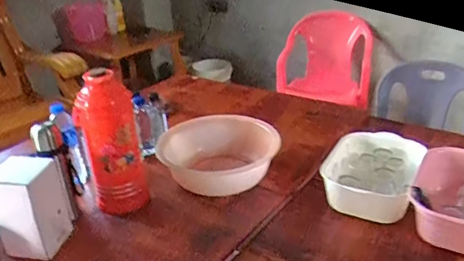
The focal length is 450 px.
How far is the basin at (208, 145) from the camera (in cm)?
119.8
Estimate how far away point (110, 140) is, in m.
1.03
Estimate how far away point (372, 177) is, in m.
1.06
